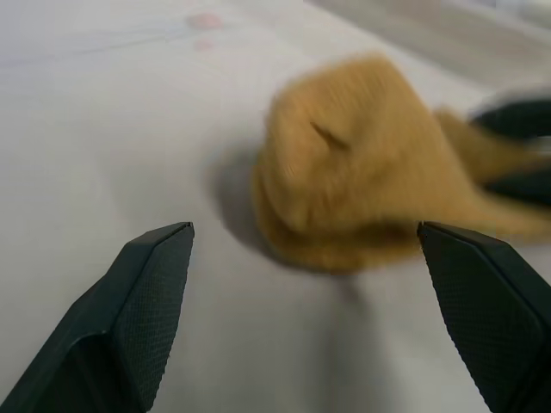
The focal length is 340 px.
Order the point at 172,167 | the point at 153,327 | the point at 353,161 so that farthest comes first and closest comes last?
the point at 172,167 → the point at 353,161 → the point at 153,327

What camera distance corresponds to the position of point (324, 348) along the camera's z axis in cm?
10.4

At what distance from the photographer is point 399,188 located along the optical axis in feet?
0.337

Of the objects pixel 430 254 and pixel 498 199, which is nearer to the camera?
pixel 430 254

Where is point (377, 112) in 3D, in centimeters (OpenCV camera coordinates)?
(3.2, -3.1, 10.5)

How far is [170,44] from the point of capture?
0.807 ft

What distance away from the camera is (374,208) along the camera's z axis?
3.99 inches

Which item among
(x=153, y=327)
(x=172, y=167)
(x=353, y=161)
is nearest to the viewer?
(x=153, y=327)

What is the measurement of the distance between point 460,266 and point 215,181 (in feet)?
0.328

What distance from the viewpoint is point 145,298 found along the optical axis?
67 millimetres

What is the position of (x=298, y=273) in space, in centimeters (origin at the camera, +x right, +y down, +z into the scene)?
(0.8, 2.2, 12.0)

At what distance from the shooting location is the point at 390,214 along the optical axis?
0.102 metres

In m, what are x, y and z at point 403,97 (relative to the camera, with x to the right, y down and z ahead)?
(0.041, -0.036, 0.108)

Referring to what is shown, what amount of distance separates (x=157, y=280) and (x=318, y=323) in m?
0.057

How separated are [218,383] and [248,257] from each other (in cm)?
4.4

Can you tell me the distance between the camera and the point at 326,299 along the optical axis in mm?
115

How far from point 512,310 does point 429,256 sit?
0.104 feet

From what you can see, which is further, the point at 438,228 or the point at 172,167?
the point at 172,167

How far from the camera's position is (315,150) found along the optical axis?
0.338ft

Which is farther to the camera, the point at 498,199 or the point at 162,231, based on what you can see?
the point at 498,199

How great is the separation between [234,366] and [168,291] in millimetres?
31

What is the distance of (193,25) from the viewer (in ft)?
0.919
